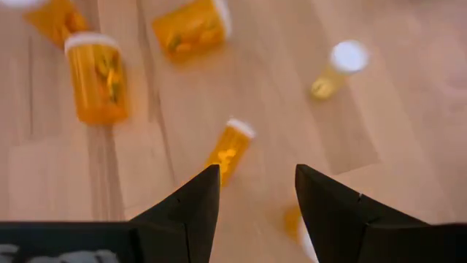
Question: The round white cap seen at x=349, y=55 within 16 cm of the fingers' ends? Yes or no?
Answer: Yes

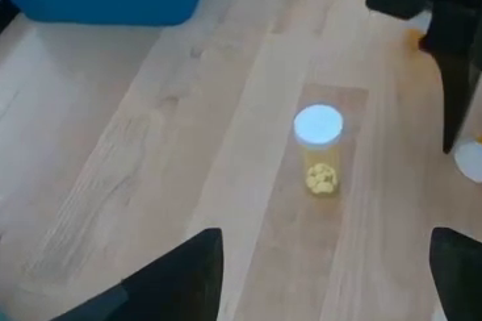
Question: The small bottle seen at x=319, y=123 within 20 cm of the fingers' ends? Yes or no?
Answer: Yes

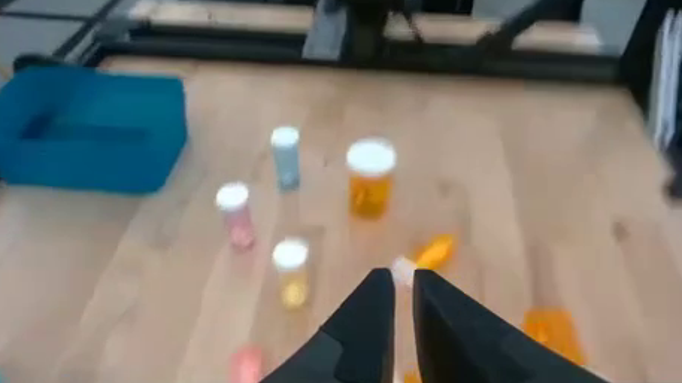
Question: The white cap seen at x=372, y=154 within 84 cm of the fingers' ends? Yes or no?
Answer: Yes

